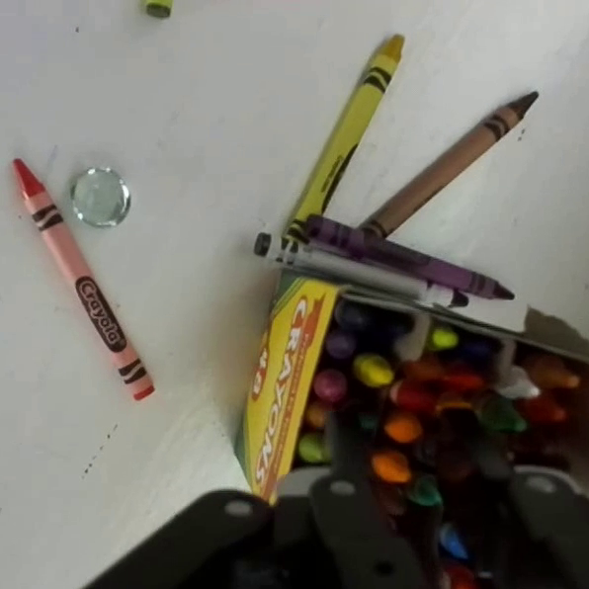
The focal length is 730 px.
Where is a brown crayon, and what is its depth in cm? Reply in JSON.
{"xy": [503, 120], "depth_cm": 26.6}
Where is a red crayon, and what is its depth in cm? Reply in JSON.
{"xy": [46, 218], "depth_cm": 24.3}
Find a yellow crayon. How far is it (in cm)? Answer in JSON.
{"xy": [359, 112], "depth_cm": 25.5}
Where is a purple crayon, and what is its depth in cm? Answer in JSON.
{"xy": [336, 238], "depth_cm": 25.2}
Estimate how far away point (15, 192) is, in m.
0.24
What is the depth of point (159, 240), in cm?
25.6
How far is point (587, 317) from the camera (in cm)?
29.5
